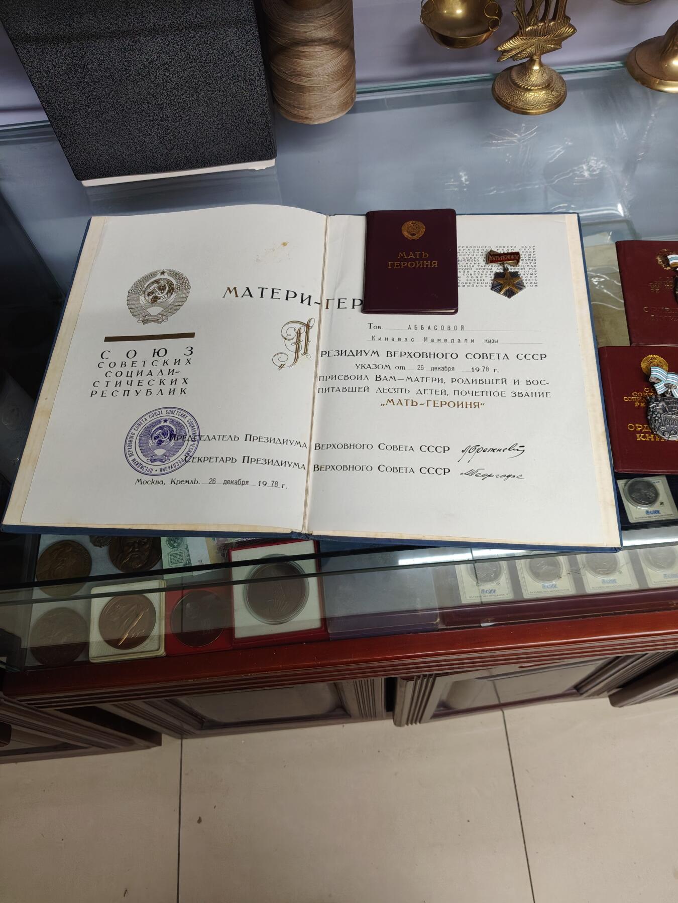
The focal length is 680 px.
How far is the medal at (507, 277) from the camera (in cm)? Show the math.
Edge pixels: (507, 251), (507, 298)
Physical span ≈ 3.7 cm
Span in the image = 298 - 251 = 47 px
Distance = focal length · physical span / span in the image = 680 · 3.7 / 47 = 53.5 cm
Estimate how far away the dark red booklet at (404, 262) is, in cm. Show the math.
Edge pixels: (410, 210), (410, 314)
Physical span ≈ 8.5 cm
Span in the image = 314 - 210 = 104 px
Distance = focal length · physical span / span in the image = 680 · 8.5 / 104 = 55.6 cm
